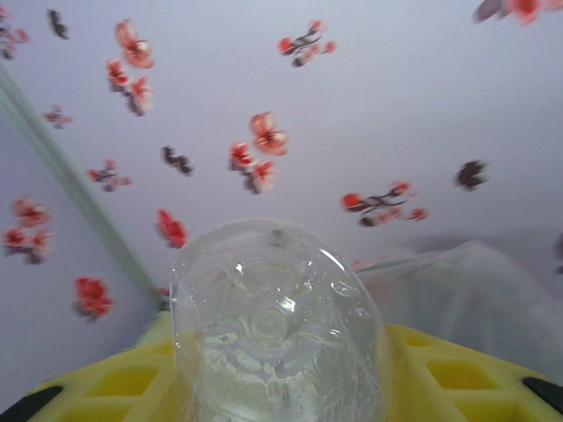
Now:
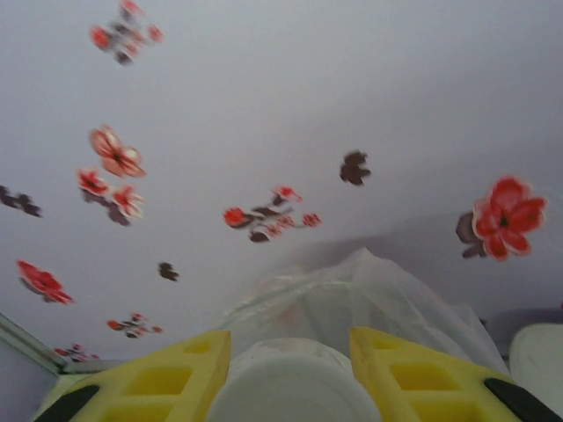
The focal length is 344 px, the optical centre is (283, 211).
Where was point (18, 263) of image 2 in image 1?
[159, 211]
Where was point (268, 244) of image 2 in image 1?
[374, 229]
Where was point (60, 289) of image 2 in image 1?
[184, 238]
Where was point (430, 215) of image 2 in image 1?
[533, 228]
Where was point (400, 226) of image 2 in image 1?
[501, 233]
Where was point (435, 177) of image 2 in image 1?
[545, 193]
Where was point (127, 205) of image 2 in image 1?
[263, 177]
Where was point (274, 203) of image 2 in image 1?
[390, 195]
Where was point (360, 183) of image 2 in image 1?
[474, 188]
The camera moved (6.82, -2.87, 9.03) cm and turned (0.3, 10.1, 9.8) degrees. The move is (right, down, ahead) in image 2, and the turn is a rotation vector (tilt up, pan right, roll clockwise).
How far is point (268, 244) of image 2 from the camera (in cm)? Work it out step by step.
Match in image 1: (374, 229)
Lens distortion: small
Without the rotation = (374, 229) rotated by (-0.3, -10.1, -9.8) degrees = (313, 220)
Disparity in x = 313 − 268 = 45 px
Pixels from centre = 313 − 283 = 30 px
Depth = (focal length × move right − pixels from centre × move ahead) / disparity = (344 × 6.82 − 30 × 9.03) / 45 = (2346.08 − 270.9) / 45 = 2075.18 / 45 = 46.1 cm
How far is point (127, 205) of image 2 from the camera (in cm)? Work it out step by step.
Match in image 1: (263, 177)
Lens distortion: small
Without the rotation = (263, 177) rotated by (-0.3, -10.1, -9.8) degrees = (196, 187)
Disparity in x = 196 − 127 = 69 px
Pixels from centre = 196 − 283 = -87 px
Depth = (focal length × move right − pixels from centre × move ahead) / disparity = (344 × 6.82 − (-87) × 9.03) / 69 = (2346.08 − (-785.61)) / 69 = 3131.69 / 69 = 45.4 cm
